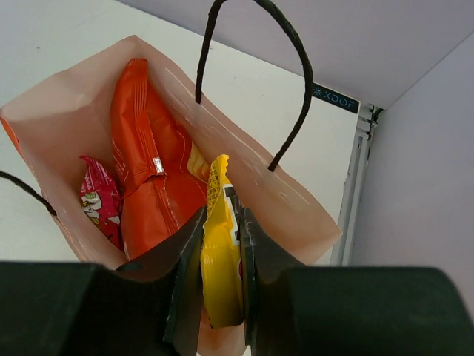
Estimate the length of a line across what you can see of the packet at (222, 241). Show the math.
Real span ~ 1.3 cm
Opposite edges: (204, 241), (239, 241)
Span in pixels = 239 - 204 = 35 px
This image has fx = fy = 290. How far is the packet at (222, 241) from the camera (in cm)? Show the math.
Distance = focal length * real span / span in pixels = 290 * 1.3 / 35 = 10.8 cm
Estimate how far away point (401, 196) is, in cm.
44.4
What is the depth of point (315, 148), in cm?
53.1
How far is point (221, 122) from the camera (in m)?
0.212
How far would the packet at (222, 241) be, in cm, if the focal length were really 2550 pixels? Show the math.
Distance = focal length * real span / span in pixels = 2550 * 1.3 / 35 = 94.7 cm
